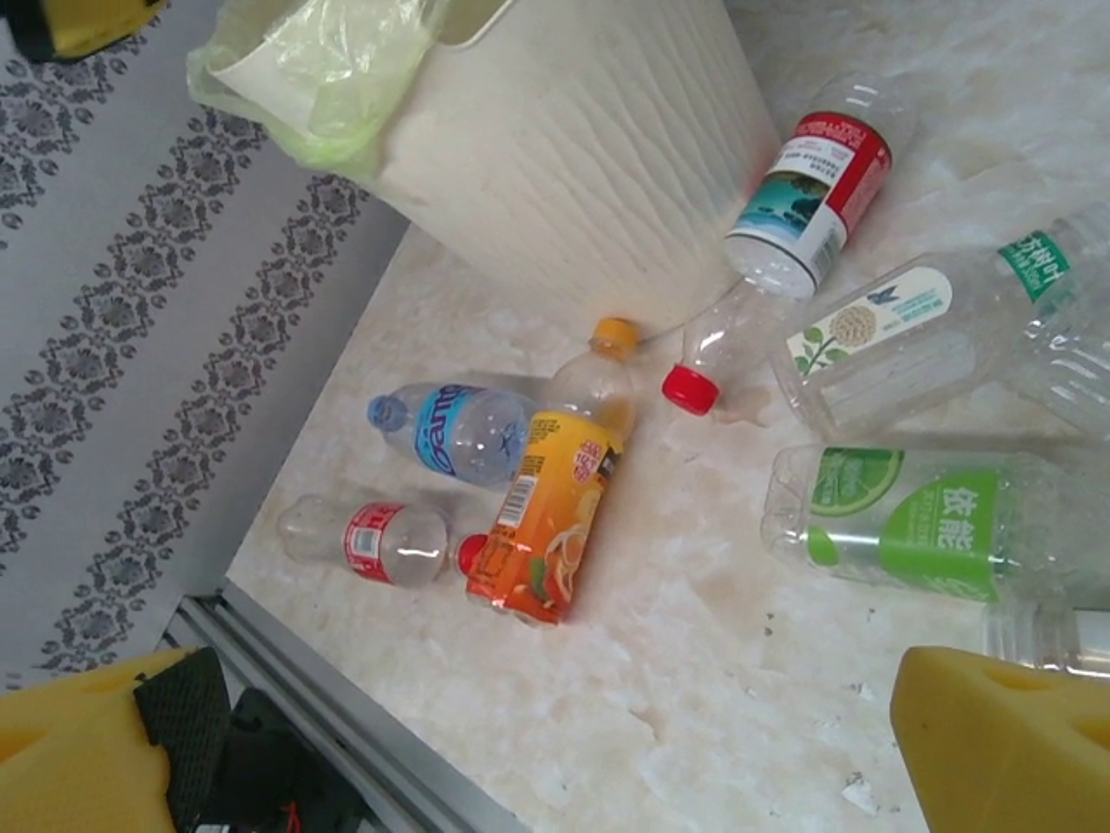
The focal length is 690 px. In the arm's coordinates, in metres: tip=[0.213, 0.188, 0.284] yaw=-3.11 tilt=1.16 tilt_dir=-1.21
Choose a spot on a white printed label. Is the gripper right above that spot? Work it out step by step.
White printed label: at (911, 299)
Where the gripper would land: (962, 809)
Offset right in the image ~ 0.053 m (measured in the arm's xy plane; from this camera angle, the point appears left of the landing spot)
Offset up in the image ~ 0.204 m
Image right, in the arm's axes = (cos(yaw), sin(yaw)) = (cos(-3.11), sin(-3.11)) = (-1.000, -0.032)
Image up, in the arm's axes = (-sin(yaw), cos(yaw)) = (0.032, -1.000)
Move = offset right * image right + offset up * image up = 0.053 * (-1.000, -0.032) + 0.204 * (0.032, -1.000) = (-0.046, -0.206) m
New position = tip + move = (0.213, 0.188) + (-0.046, -0.206) = (0.167, -0.018) m
Distance to move = sqrt((-0.046)**2 + (-0.206)**2) = 0.211 m
Lined up (within 0.02 m)? 0.211 >= 0.02, so no
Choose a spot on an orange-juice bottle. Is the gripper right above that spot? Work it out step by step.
Orange-juice bottle: at (526, 568)
Where the gripper would land: (962, 809)
Offset right in the image ~ -0.181 m
Offset up in the image ~ 0.131 m
Image right, in the arm's axes = (cos(yaw), sin(yaw)) = (cos(-3.11), sin(-3.11)) = (-1.000, -0.032)
Image up, in the arm's axes = (-sin(yaw), cos(yaw)) = (0.032, -1.000)
Move = offset right * image right + offset up * image up = -0.181 * (-1.000, -0.032) + 0.131 * (0.032, -1.000) = (0.185, -0.125) m
New position = tip + move = (0.213, 0.188) + (0.185, -0.125) = (0.398, 0.063) m
Distance to move = sqrt(0.185**2 + (-0.125)**2) = 0.223 m
Lined up (within 0.02 m)? 0.223 >= 0.02, so no
